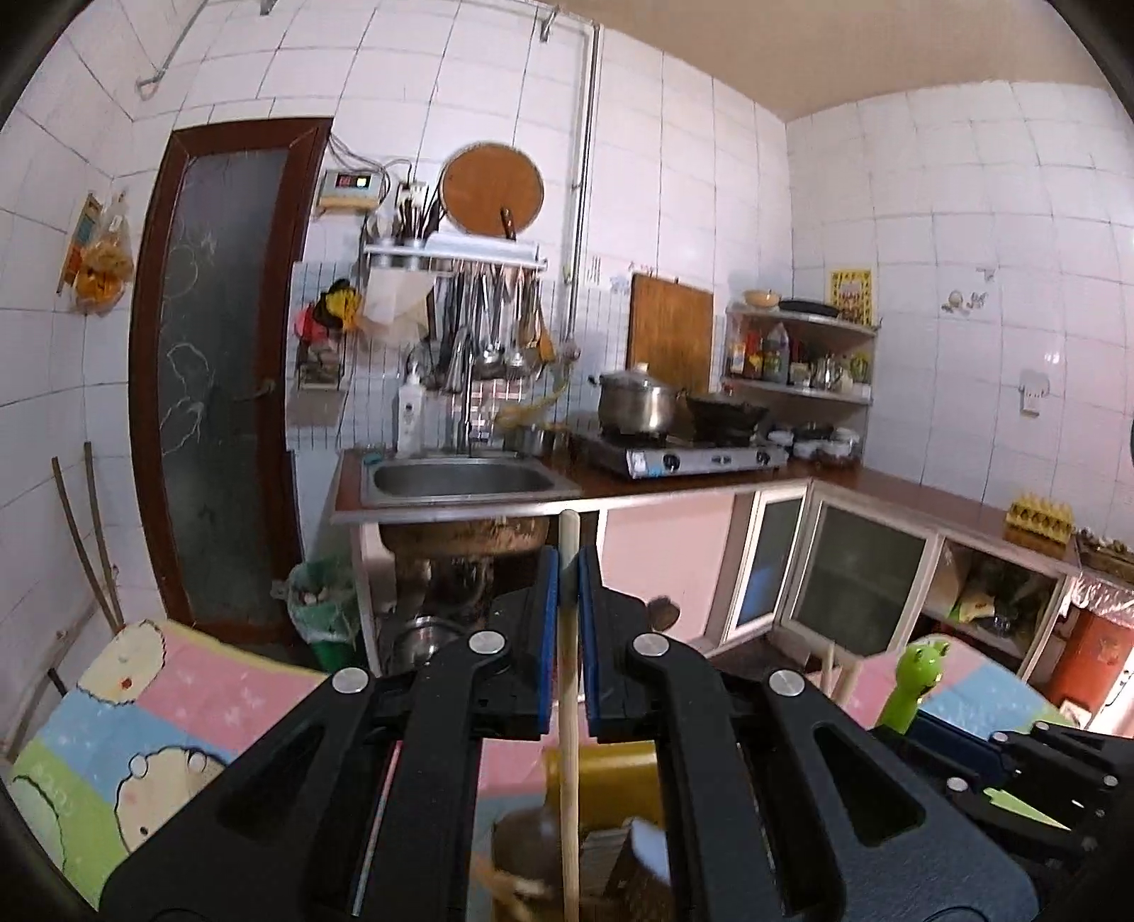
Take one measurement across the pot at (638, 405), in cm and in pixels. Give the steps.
Real size ≈ 23.9 cm
Edge pixels: (598, 403), (677, 408)
Apparent size = √((677 - 598)² + (408 - 403)²) = 79 px
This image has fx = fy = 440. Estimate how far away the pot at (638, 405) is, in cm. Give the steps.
Depth = focal length × real size / apparent size = 440 × 23.9 / 79 = 133.1 cm
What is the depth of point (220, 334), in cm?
101.1
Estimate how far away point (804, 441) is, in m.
1.82
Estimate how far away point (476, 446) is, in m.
1.40
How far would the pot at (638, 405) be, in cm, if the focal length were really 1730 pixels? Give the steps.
Depth = focal length × real size / apparent size = 1730 × 23.9 / 79 = 523.4 cm
